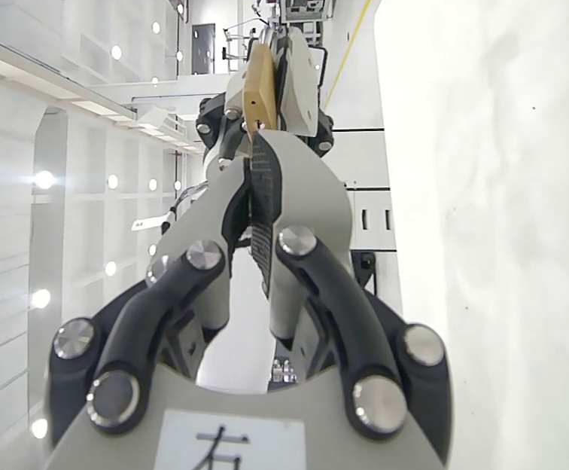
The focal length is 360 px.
**Point (424, 282) and the brass padlock near (260, 86): which is further from the camera?**
Point (424, 282).

**I need the actual distance from point (485, 302) to the brass padlock near (260, 86), not the on-screen one.**
Approx. 32.3cm.

**Order point (540, 266) and point (485, 302) by distance to the camera: which is closest?**
Point (540, 266).

